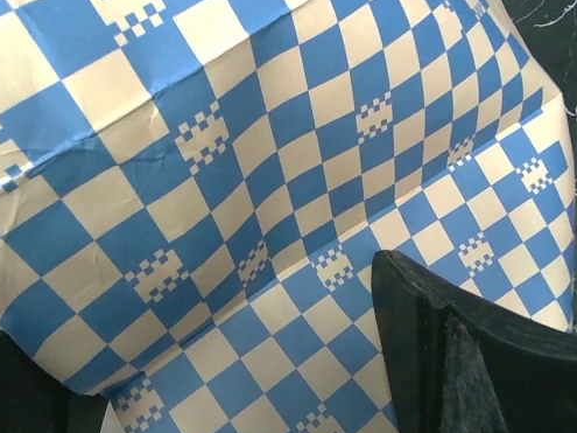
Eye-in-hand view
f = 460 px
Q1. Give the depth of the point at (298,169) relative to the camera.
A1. 4.5 in.

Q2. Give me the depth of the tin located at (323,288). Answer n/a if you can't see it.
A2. n/a

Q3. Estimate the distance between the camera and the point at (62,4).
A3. 3.0 in.

